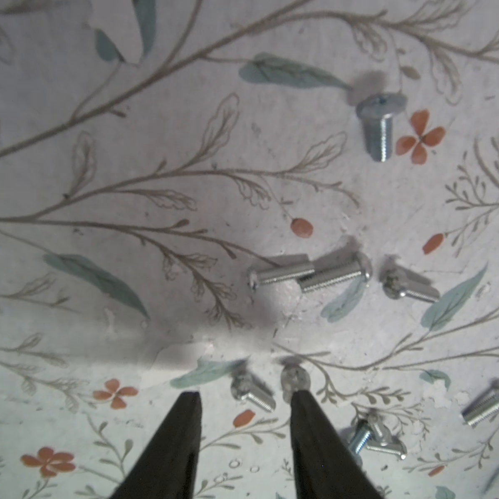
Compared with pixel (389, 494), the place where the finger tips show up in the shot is higher.
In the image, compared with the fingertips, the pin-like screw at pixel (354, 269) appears higher.
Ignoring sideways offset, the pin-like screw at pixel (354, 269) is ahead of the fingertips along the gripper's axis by 0.9in.
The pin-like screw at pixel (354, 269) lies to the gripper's right.
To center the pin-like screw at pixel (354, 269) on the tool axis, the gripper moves 1.4in right and 1.5in up.
